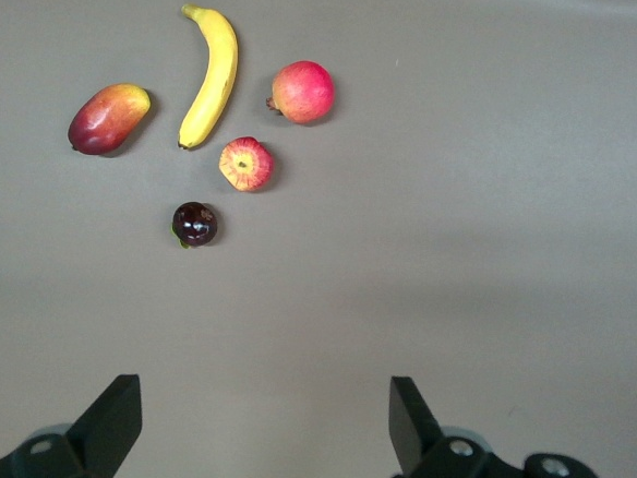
**Would the gripper still be short of the small dark glossy fruit near 194,223 after advancing 86 centimeters in the direction it points?**
no

**you need to point at the small dark glossy fruit near 194,223 - up or down in your camera picture?**
up

**Which direction and how far sideways to align the fingertips with the small dark glossy fruit near 194,223?**
11.8 centimeters to the left

